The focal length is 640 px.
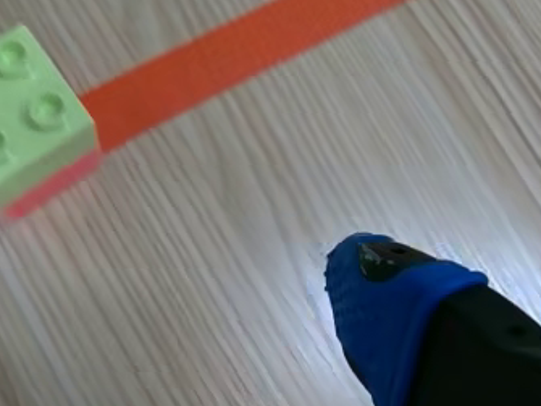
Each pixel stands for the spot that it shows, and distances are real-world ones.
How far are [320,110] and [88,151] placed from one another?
77mm

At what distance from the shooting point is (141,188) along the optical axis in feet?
0.623

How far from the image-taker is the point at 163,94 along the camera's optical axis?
0.198 meters

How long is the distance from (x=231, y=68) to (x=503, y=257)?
10.4 centimetres

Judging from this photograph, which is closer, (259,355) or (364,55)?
(259,355)

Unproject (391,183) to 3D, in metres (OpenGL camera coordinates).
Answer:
(0.037, 0.006, -0.207)

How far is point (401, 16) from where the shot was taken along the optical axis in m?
0.220

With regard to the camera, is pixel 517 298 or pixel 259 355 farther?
pixel 517 298

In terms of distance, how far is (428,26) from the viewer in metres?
0.222

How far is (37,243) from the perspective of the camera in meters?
0.180

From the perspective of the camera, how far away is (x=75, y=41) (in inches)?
7.72

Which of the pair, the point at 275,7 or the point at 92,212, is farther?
the point at 275,7

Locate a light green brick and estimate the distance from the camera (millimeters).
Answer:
[4, 114], 146 millimeters

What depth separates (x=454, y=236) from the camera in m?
0.207

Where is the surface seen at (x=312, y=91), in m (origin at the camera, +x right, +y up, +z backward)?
(0.013, 0.035, -0.208)

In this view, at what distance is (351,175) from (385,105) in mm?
26

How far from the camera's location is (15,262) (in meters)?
0.178

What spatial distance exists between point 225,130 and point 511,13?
108mm
